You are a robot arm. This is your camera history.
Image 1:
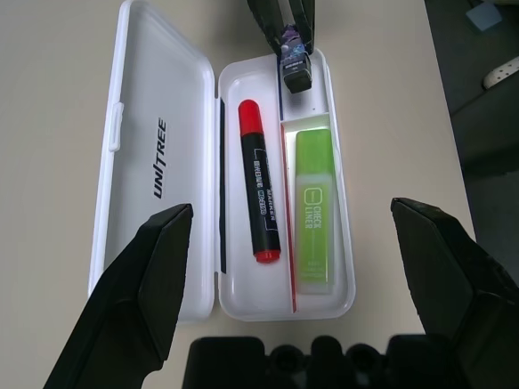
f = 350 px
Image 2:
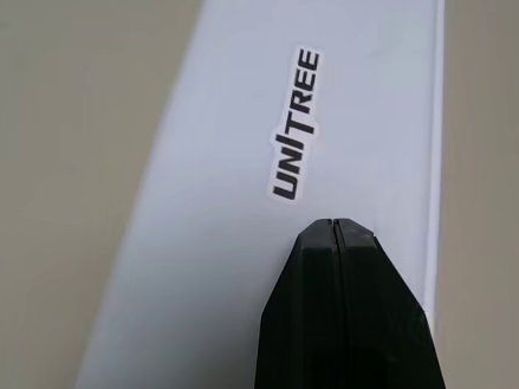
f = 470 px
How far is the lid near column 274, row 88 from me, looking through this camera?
156 mm
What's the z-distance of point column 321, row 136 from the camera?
149 mm
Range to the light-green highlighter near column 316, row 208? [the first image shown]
226 mm
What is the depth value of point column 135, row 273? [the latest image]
120 mm
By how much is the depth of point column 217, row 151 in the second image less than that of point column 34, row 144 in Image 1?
183 mm
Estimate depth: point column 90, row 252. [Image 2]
130 mm
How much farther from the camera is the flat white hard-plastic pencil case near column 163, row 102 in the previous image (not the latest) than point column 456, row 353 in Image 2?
104 mm
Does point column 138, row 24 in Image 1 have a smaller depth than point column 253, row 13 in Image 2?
No
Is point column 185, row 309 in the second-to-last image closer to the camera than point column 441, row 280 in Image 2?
No
